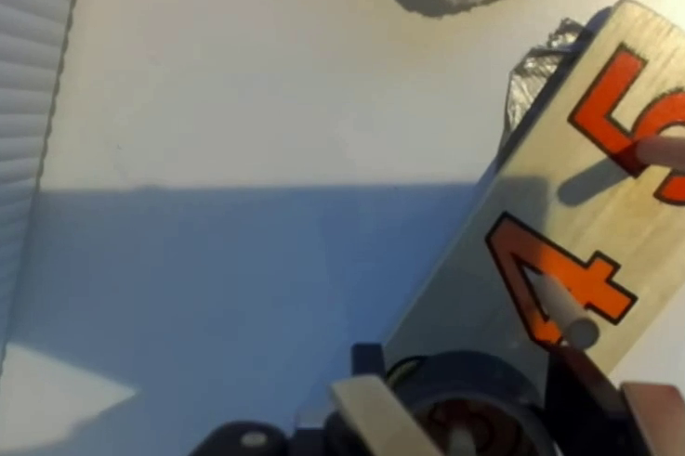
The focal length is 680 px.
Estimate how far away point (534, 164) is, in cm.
16.9
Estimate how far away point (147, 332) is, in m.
0.21
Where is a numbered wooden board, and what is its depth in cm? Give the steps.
Position in the image: (596, 220)
Endpoints: (501, 165), (672, 292)
Span in pixels = √((672 - 501)² + (292 - 165)²) = 213 px
Actual span ≈ 5.4 cm
Depth = focal length · actual span / span in pixels = 680 · 5.4 / 213 = 17.2 cm
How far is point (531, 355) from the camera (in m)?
0.18
